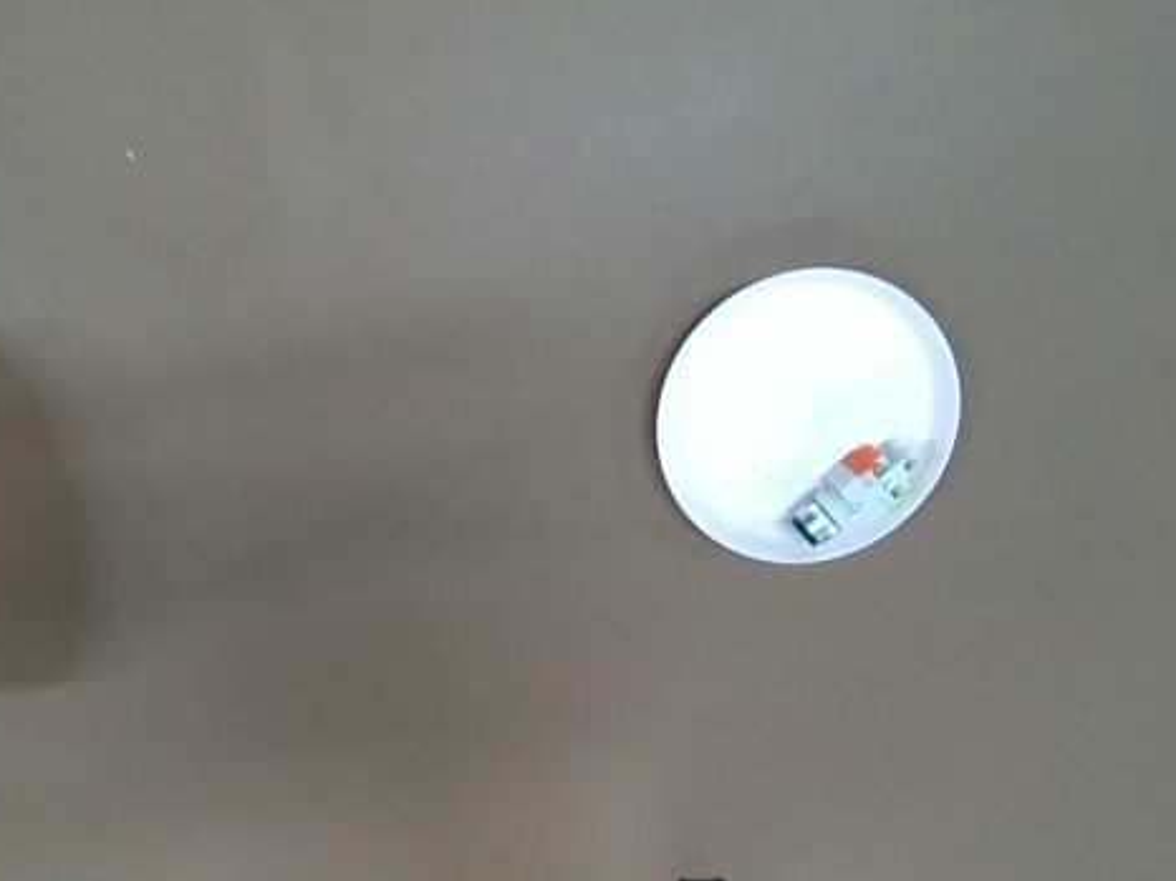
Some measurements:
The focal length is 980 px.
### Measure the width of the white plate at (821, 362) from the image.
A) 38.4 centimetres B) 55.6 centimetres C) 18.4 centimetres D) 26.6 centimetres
C)

